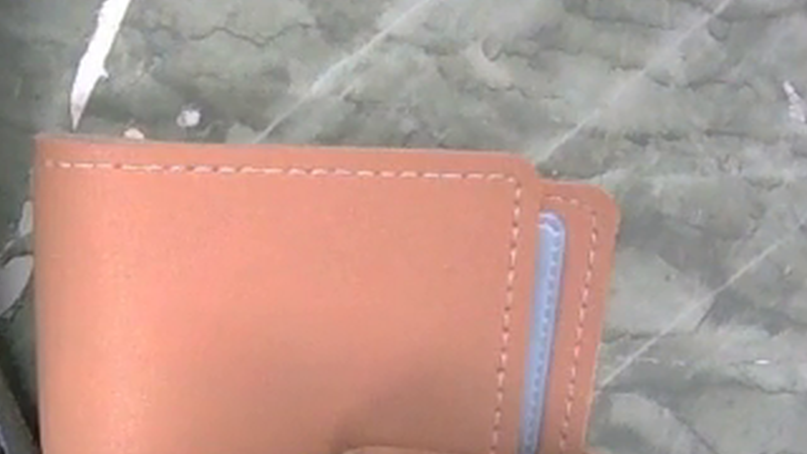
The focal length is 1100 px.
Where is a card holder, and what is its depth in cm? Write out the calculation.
Position in the image: (308, 301)
Edge pixels: (40, 402), (590, 391)
Span in the image = √((590 − 40)² + (402 − 391)²) = 550 px
Physical span ≈ 8.3 cm
Depth = focal length × physical span / span in the image = 1100 × 8.3 / 550 = 16.6 cm
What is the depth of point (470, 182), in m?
0.159
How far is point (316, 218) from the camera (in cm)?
15.7
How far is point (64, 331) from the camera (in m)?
0.158
